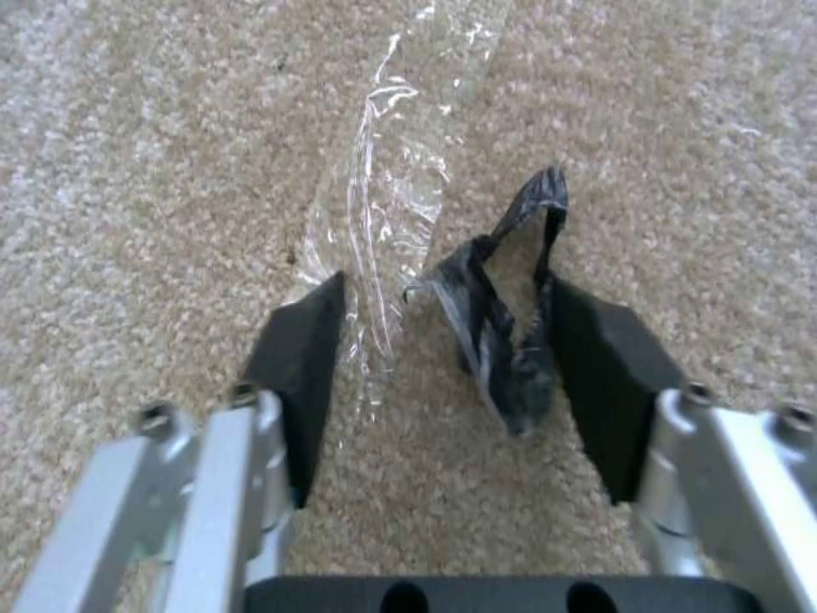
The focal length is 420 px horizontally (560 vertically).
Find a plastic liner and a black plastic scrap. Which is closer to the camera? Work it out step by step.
Plastic liner: at (379, 197), depth: about 13.9 cm
Black plastic scrap: at (515, 377), depth: about 11.7 cm
Depths: 11.7 < 13.9
Closer: black plastic scrap
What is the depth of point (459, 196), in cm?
13.9
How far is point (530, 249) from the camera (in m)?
0.136
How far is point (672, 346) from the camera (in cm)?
12.3
